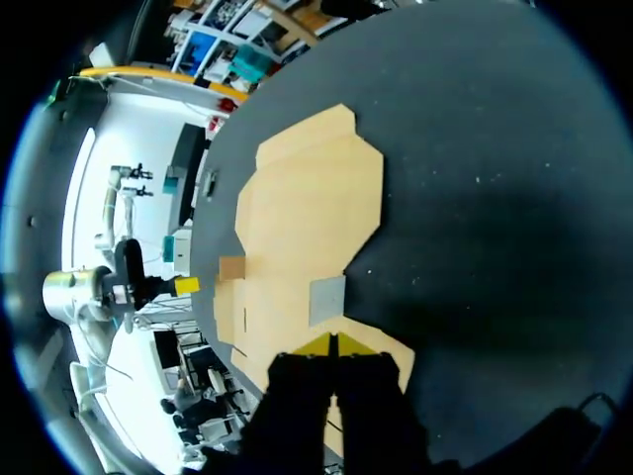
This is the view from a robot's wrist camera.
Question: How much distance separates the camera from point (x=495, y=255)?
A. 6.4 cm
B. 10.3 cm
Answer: B.

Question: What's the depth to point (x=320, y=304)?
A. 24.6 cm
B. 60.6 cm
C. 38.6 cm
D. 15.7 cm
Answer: D.

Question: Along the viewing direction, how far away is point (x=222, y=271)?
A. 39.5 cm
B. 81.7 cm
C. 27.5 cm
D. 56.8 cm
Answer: C.

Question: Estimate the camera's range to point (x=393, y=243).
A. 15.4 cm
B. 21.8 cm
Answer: A.

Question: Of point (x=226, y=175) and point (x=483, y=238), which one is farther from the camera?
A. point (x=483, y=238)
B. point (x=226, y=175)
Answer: B.

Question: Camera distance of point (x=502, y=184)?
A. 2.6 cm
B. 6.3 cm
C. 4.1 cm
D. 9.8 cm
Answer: D.

